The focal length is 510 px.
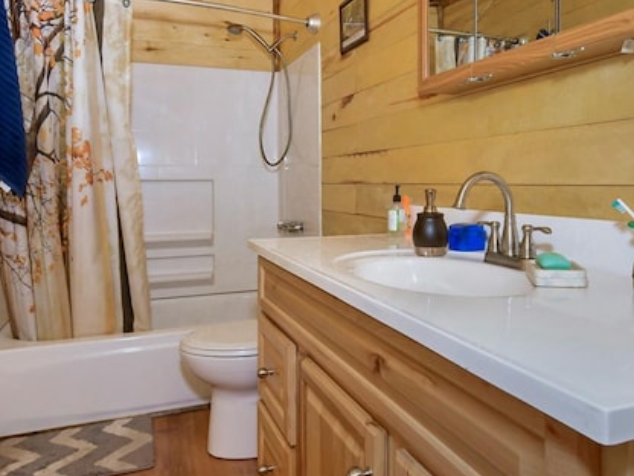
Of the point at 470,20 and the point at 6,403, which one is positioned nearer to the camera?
the point at 470,20

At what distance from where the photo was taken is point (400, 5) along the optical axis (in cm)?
167

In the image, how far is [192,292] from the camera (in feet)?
9.89

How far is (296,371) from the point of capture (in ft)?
4.03

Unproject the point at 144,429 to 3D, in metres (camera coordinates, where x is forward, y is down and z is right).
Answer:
(2.18, 0.78, -0.70)

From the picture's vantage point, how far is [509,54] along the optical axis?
113 centimetres

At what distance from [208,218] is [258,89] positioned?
0.84 metres

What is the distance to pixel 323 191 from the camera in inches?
95.2

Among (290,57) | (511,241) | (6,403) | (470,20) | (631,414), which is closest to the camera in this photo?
(631,414)

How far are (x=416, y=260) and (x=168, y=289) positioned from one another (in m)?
2.08

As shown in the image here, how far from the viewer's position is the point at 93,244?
2362mm

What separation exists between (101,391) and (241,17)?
7.15 feet

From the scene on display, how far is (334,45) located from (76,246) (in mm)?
1443

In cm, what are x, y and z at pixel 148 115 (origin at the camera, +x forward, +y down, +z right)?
(287, -69, -93)

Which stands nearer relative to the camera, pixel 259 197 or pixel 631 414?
pixel 631 414

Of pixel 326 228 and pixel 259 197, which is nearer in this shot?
pixel 326 228

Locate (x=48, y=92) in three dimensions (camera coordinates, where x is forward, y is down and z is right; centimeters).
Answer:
(227, -64, -117)

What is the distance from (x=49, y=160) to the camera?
7.44 feet

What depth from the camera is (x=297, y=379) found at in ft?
4.01

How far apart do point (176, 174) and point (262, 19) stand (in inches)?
42.6

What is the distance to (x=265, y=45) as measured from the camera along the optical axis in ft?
9.59

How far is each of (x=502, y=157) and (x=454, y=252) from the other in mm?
263

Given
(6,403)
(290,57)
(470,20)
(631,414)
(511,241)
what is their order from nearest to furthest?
1. (631,414)
2. (511,241)
3. (470,20)
4. (6,403)
5. (290,57)
